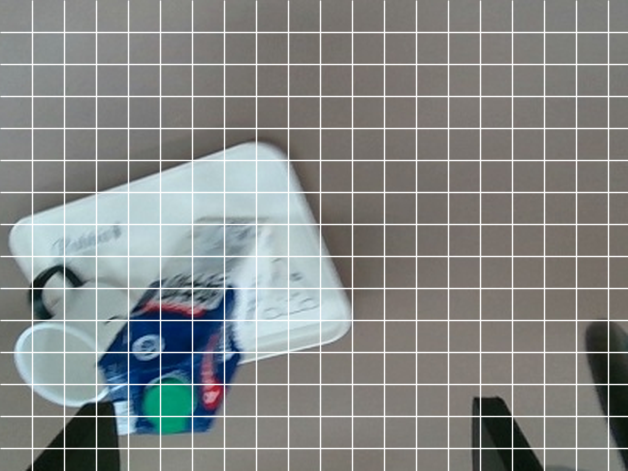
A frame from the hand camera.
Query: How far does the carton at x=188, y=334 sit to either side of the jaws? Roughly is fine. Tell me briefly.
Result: Roughly 88 mm left.
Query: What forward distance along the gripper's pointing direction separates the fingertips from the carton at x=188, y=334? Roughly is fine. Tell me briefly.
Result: 247 mm from the fingertips.
